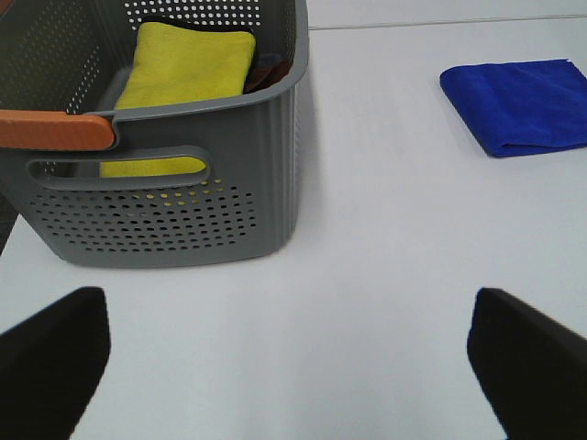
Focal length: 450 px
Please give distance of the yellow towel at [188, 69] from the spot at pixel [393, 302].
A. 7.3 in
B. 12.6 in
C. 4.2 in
B
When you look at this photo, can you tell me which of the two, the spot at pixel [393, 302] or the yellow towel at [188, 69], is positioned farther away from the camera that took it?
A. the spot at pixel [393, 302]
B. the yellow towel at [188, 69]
B
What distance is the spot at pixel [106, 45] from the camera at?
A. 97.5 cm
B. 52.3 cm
B
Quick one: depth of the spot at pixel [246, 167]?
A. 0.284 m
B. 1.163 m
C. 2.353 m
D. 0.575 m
A
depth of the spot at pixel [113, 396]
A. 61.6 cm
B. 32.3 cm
B
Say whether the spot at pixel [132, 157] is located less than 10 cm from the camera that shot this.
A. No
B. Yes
A
